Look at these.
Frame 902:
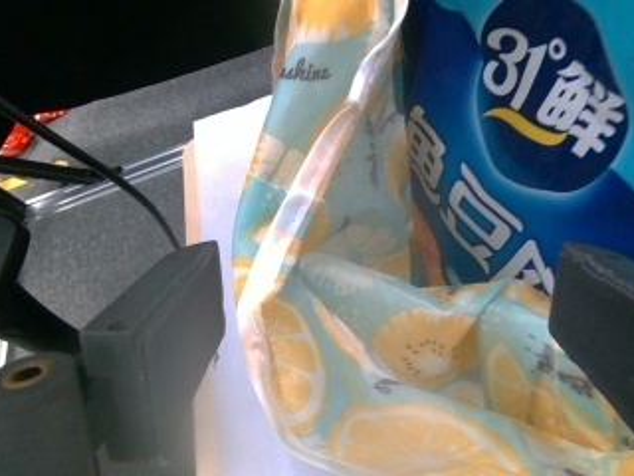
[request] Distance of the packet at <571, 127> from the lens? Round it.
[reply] 5 inches.
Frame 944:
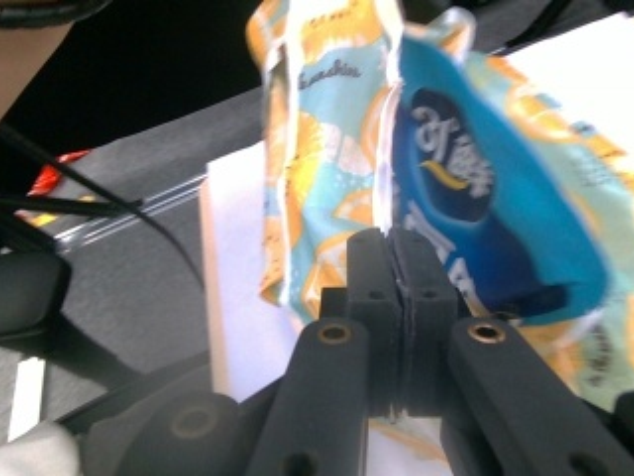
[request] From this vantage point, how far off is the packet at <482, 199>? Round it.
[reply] 7 inches.
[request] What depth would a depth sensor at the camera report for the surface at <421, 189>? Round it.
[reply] 9 inches.
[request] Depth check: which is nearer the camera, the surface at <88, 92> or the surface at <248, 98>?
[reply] The surface at <88, 92>.
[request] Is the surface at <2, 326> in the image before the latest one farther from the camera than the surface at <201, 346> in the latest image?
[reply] No.
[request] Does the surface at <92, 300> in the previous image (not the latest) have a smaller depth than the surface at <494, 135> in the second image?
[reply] No.
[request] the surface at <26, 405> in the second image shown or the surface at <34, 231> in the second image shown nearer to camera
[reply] The surface at <26, 405> in the second image shown.
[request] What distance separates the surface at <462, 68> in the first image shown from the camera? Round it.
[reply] 6 inches.
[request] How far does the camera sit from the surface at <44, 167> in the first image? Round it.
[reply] 54 inches.
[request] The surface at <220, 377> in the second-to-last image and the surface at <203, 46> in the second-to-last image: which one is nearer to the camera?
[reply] The surface at <220, 377> in the second-to-last image.
